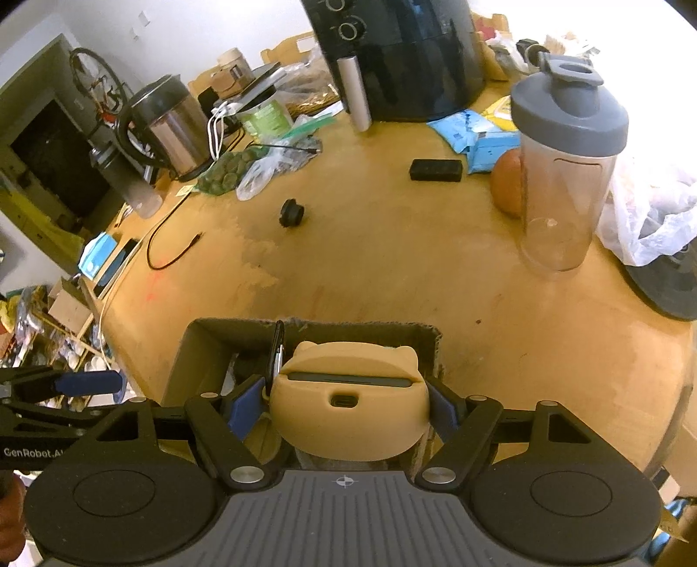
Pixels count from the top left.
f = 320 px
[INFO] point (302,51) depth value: 800 millimeters.
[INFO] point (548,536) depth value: 35 millimeters.
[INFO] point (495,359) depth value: 255 millimeters.
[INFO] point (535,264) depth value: 273 millimeters.
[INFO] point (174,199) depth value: 669 millimeters.
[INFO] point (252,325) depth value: 273 millimeters.
